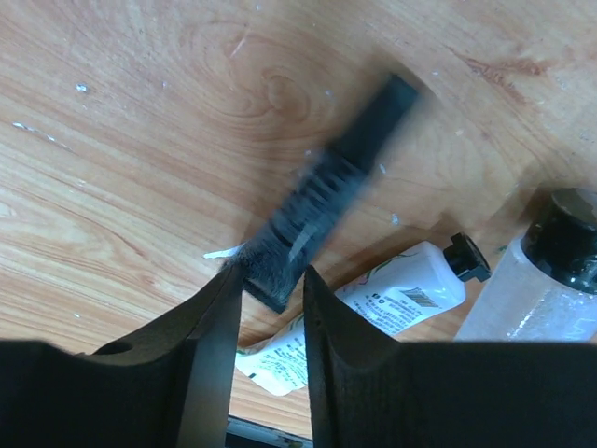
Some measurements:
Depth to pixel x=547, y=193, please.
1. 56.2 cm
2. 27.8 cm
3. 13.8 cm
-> 3. 13.8 cm
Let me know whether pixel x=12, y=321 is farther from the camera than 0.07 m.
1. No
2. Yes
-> 2. Yes
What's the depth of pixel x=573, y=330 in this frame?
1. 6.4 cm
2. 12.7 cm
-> 2. 12.7 cm
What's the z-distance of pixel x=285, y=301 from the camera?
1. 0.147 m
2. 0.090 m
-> 1. 0.147 m
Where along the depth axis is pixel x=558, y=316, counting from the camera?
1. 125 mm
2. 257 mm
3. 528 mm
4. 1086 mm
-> 1. 125 mm
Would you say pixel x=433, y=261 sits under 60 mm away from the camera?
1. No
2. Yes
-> 1. No
